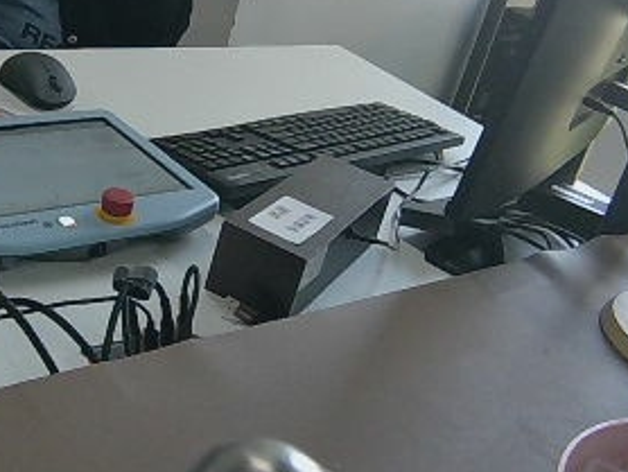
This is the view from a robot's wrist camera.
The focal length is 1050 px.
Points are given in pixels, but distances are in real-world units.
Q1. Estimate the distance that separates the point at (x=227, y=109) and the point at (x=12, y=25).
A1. That's roughly 46.7cm.

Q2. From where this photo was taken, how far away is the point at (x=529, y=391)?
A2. 71.2cm.

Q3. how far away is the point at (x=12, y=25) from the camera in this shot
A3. 154.2cm or so.

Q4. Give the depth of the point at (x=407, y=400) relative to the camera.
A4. Approximately 65.9cm.

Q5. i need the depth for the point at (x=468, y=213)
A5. I'd say 87.1cm.

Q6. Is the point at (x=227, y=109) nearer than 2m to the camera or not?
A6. yes

